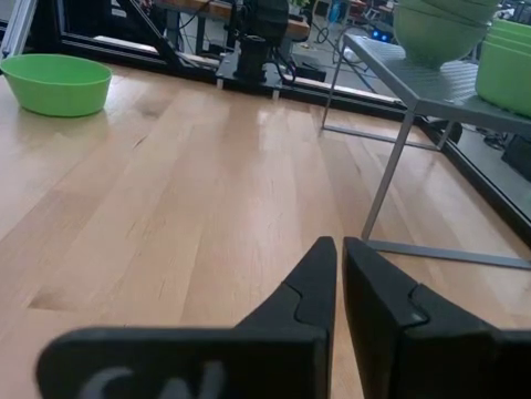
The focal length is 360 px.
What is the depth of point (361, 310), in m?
0.09
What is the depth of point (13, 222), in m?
0.30
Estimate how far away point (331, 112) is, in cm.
74.1
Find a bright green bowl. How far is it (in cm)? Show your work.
Position in the image: (437, 39)
Edges: (395, 31), (470, 50)
Size in the image = sqrt((470 - 395)^2 + (50 - 31)^2) = 77 px
Physical size: about 9.6 cm
Distance from the camera = focal length * physical size / size in the image = 360 * 9.6 / 77 = 44.9 cm
